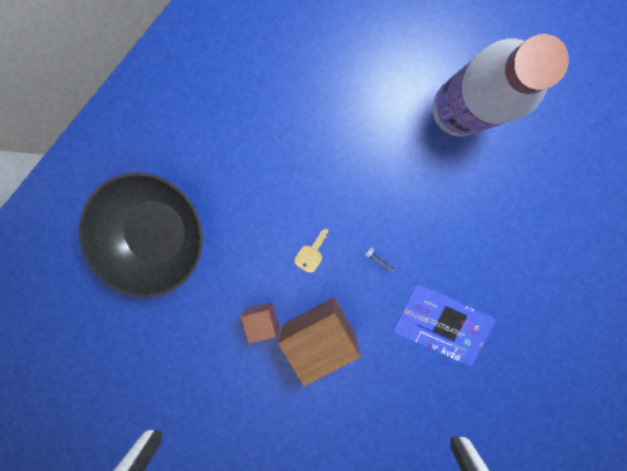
<question>Is the bottle at <500, 85> nearer than 0.6 metres to the camera or not? Answer yes or no.</question>
<answer>Yes.</answer>
<question>Depth of the card at <444, 325> from the viewer in m? Just the number.</question>
<answer>0.404</answer>
<question>Estimate how far from the lens the key at <310, 254> is. In m, please. Just the number.</question>
<answer>0.397</answer>
<question>What's the depth to the block at <319, 341> in m? Just the number.</question>
<answer>0.359</answer>
<question>Give the depth of the bowl at <141, 234> relative to the camera. In m, please. Just the number.</question>
<answer>0.402</answer>
<question>Range to the point at <624, 20> in m? Just the number.</question>
<answer>0.361</answer>
